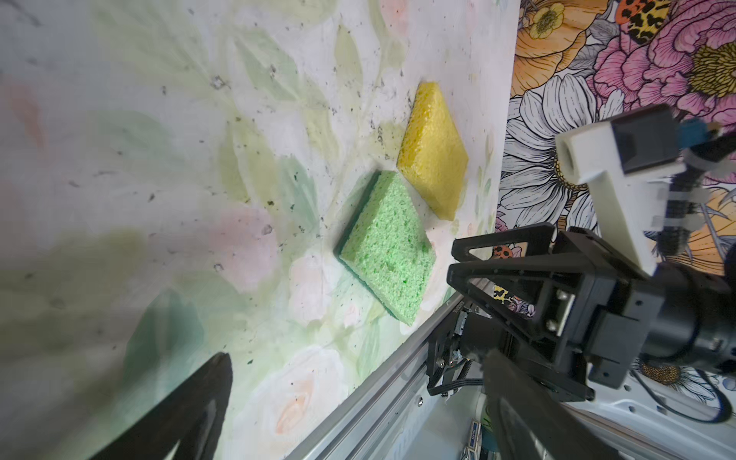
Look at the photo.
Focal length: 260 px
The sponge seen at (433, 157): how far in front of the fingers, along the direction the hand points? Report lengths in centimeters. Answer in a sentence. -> The gripper's remaining advance to be level with the sponge seen at (433, 157) is 16.9 cm.
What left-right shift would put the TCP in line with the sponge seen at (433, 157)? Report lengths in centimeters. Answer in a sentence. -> The left/right displacement of the sponge seen at (433, 157) relative to the tool tip is 6.9 cm to the right.
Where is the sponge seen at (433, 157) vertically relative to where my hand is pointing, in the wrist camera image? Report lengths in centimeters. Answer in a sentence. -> The TCP, moving up or down in the tool frame to center on the sponge seen at (433, 157), needs to go 3.2 cm up.
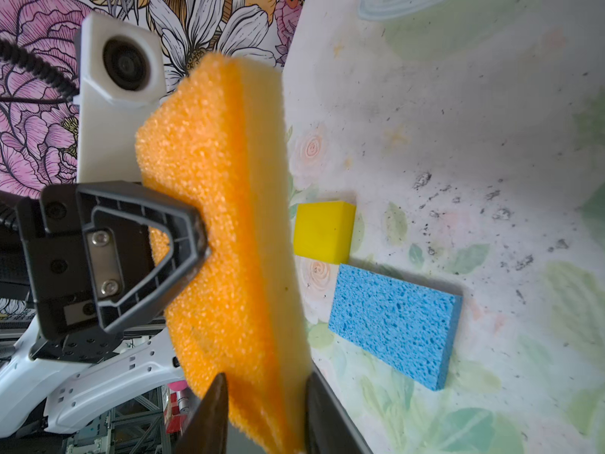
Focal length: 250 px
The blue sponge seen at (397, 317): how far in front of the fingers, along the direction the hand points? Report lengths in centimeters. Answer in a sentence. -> The gripper's remaining advance to be level with the blue sponge seen at (397, 317) is 12.1 cm.
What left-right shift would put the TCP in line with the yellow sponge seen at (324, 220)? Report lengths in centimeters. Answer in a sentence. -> The left/right displacement of the yellow sponge seen at (324, 220) relative to the tool tip is 7.7 cm to the right.
